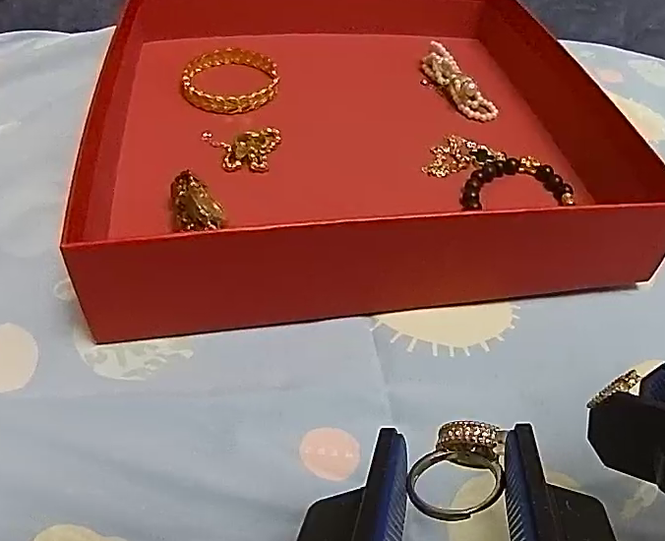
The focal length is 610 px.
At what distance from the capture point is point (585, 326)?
0.784ft

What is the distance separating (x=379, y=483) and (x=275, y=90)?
273mm

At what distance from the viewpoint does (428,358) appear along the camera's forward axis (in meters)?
0.221

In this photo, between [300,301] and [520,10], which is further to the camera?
[520,10]

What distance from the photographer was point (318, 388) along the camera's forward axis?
20.8cm

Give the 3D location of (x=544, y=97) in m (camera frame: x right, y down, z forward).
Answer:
(0.120, -0.102, 0.330)

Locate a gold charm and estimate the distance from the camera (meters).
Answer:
(198, 213), 0.243 meters

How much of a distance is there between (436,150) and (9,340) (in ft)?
0.727

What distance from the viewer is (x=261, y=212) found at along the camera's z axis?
0.267 metres

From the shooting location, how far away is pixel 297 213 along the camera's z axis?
10.59 inches

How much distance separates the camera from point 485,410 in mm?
207

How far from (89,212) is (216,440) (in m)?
0.096

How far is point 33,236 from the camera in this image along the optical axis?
0.801 feet

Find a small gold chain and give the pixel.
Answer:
(252, 150)

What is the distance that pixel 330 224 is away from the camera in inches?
7.57

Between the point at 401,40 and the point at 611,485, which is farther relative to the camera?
the point at 401,40

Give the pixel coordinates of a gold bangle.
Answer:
(229, 81)

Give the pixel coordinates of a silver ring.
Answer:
(455, 484)

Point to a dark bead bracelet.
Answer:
(517, 179)

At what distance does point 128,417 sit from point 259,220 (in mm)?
106

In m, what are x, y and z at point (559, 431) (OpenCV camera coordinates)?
(0.080, 0.058, 0.202)

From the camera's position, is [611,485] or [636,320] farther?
[636,320]
